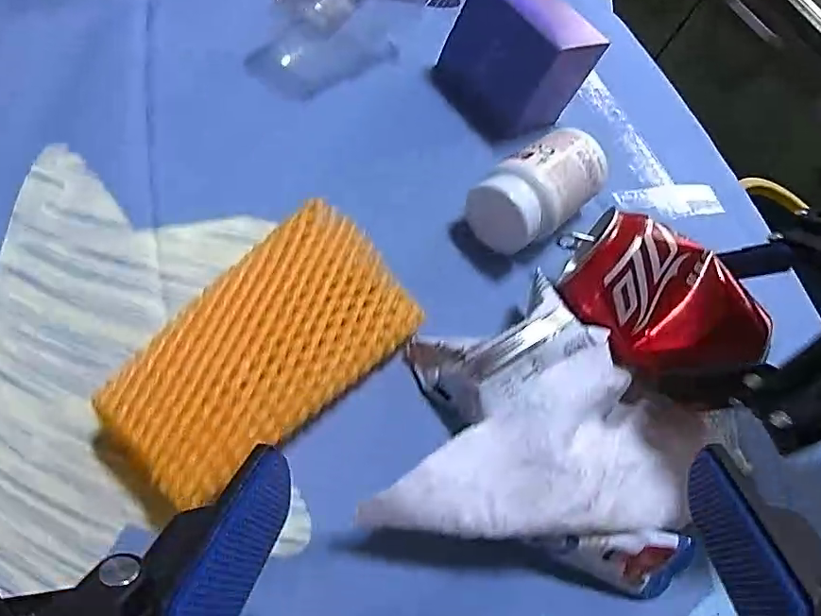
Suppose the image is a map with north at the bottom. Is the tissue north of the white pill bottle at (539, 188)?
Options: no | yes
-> yes
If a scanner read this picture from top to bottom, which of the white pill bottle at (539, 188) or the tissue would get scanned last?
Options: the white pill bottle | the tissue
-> the tissue
